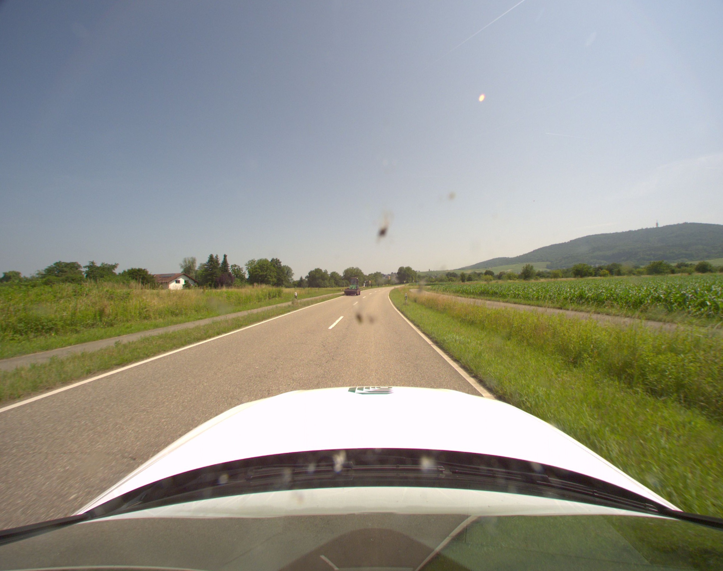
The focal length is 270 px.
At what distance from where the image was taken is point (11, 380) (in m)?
4.17

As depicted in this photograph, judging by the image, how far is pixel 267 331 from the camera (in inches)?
364

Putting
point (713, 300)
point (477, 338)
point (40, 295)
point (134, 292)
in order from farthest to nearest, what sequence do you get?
point (134, 292), point (40, 295), point (713, 300), point (477, 338)

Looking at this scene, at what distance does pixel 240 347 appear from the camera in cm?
689

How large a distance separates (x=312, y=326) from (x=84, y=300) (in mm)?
9278

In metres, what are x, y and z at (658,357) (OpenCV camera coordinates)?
(4.06, 1.01, 3.76)

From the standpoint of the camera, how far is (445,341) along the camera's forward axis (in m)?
6.80

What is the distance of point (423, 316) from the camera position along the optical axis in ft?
38.8

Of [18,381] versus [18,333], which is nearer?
[18,381]

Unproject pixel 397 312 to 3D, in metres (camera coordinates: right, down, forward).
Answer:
(1.85, 1.70, 16.40)

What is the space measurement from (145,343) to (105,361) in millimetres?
2245

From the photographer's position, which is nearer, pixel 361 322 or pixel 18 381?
pixel 18 381

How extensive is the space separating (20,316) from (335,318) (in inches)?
413

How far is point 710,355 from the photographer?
3507 mm

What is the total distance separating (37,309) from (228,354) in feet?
28.5

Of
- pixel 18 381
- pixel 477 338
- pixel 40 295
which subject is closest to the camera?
pixel 18 381

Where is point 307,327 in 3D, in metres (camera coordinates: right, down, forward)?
(-2.20, 1.62, 10.14)

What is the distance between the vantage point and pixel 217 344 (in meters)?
7.12

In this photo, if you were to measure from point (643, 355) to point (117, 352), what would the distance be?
10.00m

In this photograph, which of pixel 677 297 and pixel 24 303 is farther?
pixel 677 297

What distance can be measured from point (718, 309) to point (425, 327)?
9557 mm

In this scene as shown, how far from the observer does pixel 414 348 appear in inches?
266

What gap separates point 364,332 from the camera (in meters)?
9.09
